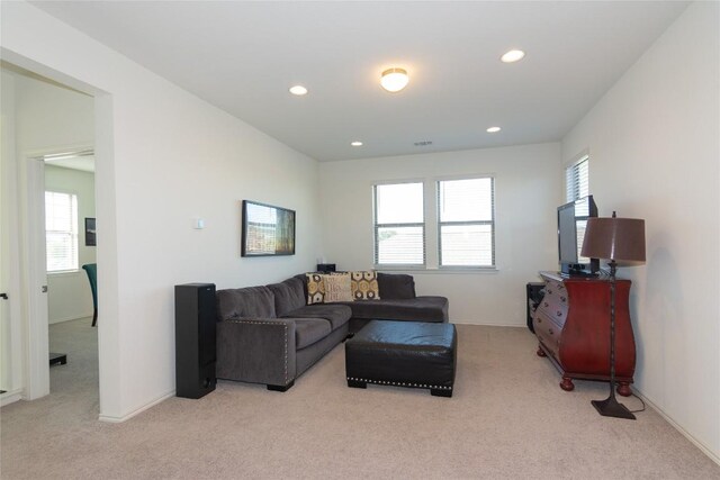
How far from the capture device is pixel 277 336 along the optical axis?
3.15 m

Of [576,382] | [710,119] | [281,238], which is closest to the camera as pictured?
[710,119]

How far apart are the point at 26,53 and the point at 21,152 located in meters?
1.37

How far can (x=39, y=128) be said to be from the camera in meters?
3.08

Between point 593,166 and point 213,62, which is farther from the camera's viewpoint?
point 593,166

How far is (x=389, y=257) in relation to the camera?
6.14m

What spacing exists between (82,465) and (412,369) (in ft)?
7.33

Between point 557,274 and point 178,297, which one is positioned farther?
point 557,274

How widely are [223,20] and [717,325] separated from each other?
342 centimetres

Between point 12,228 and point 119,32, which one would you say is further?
point 12,228

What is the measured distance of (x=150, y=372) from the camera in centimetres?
294

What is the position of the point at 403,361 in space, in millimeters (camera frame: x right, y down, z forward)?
(359, 1008, 3059)

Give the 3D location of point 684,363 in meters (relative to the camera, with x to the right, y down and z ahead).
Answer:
(2.08, 0.79, 2.37)

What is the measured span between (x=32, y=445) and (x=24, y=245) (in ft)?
5.34

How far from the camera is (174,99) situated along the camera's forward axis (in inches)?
128

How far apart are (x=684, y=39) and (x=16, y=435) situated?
502 centimetres

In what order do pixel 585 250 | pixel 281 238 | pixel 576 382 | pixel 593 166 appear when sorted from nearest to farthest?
pixel 585 250, pixel 576 382, pixel 593 166, pixel 281 238

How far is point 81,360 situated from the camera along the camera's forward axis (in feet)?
13.5

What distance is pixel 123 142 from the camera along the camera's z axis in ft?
9.00

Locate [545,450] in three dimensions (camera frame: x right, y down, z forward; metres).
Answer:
(1.11, 1.26, 2.20)

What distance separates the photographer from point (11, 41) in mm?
2053

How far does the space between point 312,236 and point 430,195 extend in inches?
80.1

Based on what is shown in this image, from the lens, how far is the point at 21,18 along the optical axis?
2.11 metres
